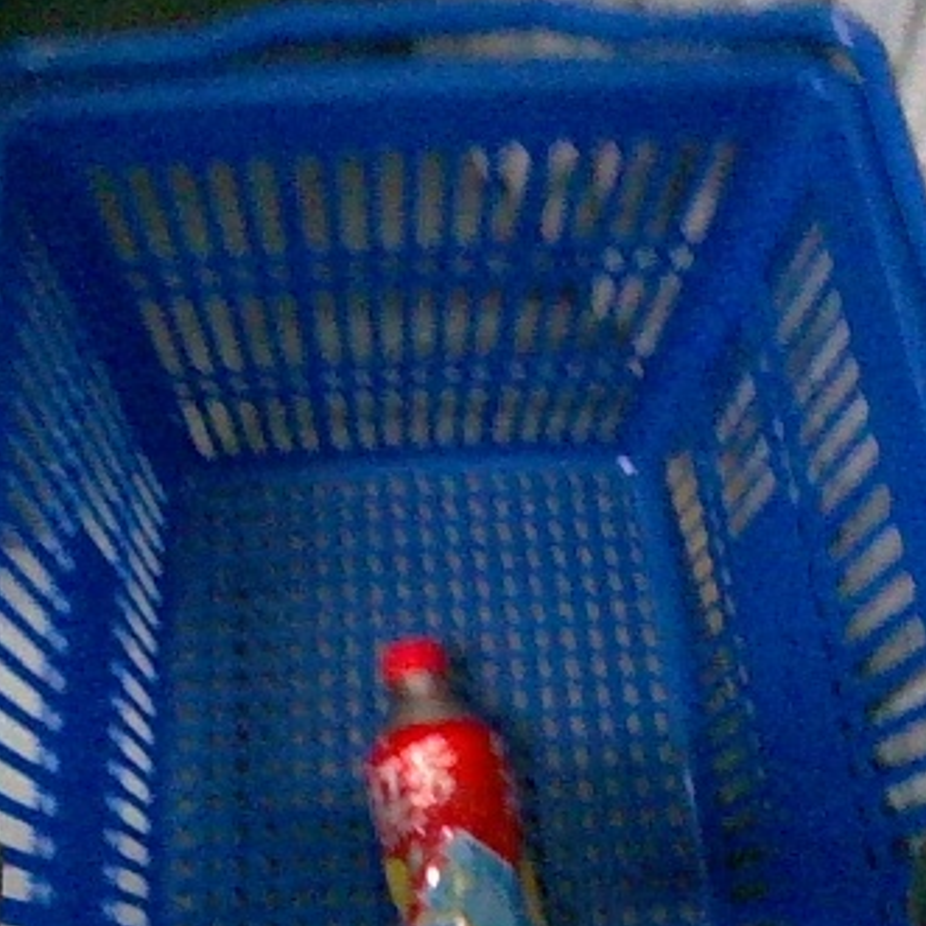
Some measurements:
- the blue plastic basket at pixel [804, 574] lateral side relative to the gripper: right
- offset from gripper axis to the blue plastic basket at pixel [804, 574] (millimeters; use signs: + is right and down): 159, 126
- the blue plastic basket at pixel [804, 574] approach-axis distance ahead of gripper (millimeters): 293
